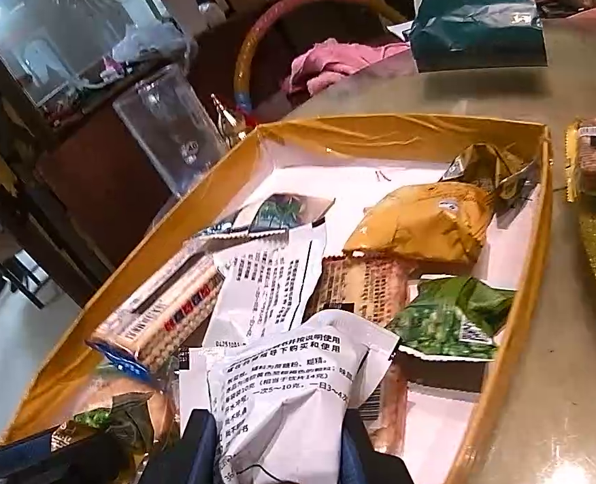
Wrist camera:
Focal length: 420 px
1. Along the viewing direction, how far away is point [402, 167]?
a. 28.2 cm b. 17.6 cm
a
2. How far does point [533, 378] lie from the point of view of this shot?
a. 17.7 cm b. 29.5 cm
a
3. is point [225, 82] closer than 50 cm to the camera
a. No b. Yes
a
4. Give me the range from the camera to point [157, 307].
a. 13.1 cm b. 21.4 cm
b
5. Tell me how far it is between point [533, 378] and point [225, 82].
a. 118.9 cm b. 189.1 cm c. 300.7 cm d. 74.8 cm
a
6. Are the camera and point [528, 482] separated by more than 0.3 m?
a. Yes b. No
b
